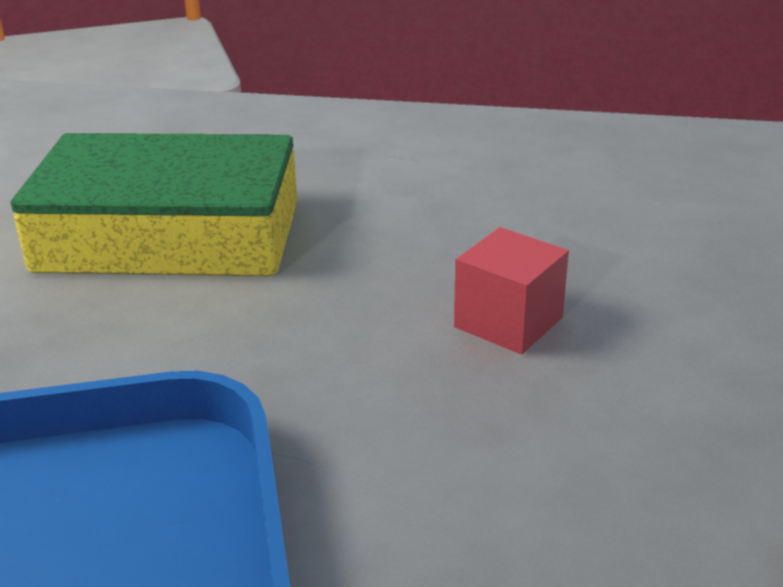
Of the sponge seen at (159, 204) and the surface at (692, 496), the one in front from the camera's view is the surface at (692, 496).
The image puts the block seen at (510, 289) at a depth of 0.388 m.
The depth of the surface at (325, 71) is 3.071 m.
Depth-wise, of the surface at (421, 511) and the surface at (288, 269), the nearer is the surface at (421, 511).
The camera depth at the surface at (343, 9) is 3.590 m.
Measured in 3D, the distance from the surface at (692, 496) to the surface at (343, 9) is 3.442 m.
